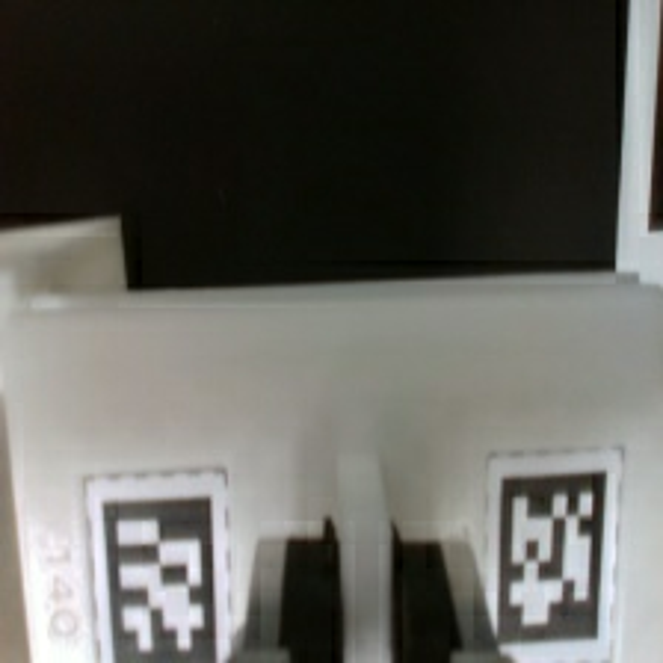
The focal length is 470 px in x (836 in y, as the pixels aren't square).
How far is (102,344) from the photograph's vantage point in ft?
0.262

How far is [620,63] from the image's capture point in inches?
5.97

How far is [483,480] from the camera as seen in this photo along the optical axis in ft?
0.280

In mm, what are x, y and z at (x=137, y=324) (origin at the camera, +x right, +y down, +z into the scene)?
(-34, 0, 80)

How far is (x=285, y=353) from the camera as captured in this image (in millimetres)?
81

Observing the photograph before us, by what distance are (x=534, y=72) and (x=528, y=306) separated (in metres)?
0.085

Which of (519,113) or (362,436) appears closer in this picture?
(362,436)

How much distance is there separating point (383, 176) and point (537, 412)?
0.076 meters

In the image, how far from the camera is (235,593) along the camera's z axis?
3.35 inches

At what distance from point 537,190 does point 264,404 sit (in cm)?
11.1

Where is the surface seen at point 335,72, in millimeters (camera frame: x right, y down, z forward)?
(0, -44, 143)

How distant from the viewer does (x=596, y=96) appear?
0.499 ft

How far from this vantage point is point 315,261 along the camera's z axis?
5.89 inches

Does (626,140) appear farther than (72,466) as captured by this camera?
Yes

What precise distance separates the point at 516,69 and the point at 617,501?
89 mm

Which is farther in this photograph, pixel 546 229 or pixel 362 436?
pixel 546 229

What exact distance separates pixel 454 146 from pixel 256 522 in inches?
3.87

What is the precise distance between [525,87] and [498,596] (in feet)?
0.325

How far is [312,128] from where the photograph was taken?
0.144 metres

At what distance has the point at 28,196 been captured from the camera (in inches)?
5.46

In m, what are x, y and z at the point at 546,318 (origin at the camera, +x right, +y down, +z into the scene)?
(0.037, -0.001, 0.083)
